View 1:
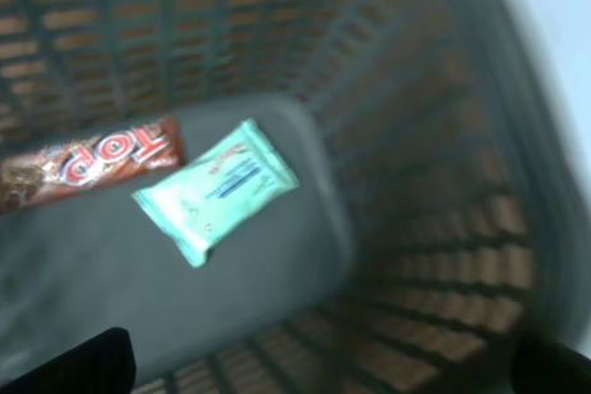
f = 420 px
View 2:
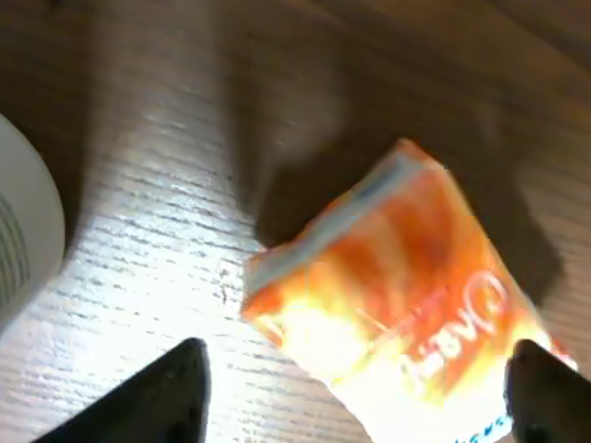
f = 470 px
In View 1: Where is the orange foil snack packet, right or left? Left
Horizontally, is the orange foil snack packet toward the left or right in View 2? Right
